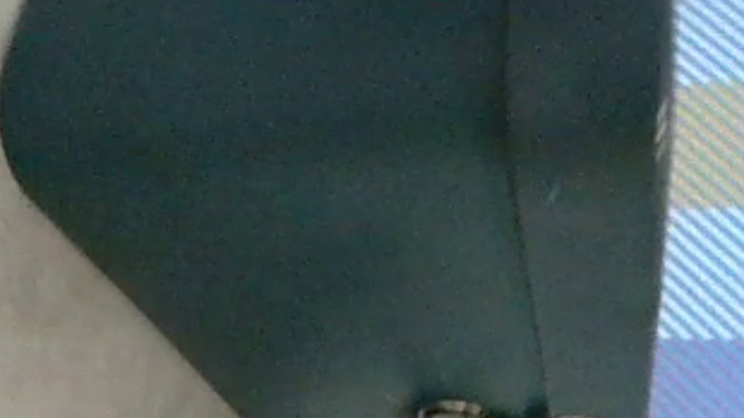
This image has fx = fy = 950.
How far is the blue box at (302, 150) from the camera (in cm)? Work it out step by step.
Real size ≈ 7.3 cm
Opposite edges: (6, 150), (670, 150)
Size in the image = 670 - 6 = 664 px
Distance = focal length × real size / size in the image = 950 × 7.3 / 664 = 10.4 cm
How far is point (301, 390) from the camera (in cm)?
16.2
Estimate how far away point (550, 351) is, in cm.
12.9
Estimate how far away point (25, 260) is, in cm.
11.6
